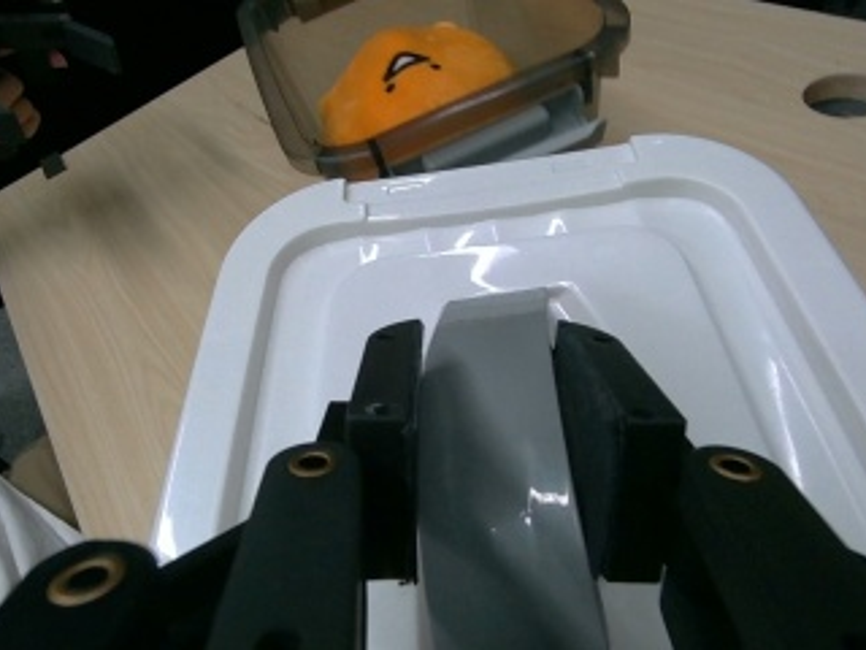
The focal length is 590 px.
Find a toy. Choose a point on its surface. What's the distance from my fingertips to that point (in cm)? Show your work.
Where the fingertips would meet: at (476, 359), depth ≈ 11.2 cm
Toy: at (420, 66), depth ≈ 30.7 cm
Forward = object depth − fingertip depth = 30.7 − 11.2 = 19.5 cm
Right of the fingertips ≈ -1.4 cm
Down from the fingertips ≈ -14.2 cm
Distance = √(forward² + right² + down²) = √(19.5² + (-1.4)² + (-14.2)²) = 24.2 cm
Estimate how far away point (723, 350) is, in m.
0.130
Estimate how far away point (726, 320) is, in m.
0.135
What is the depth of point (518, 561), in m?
0.070
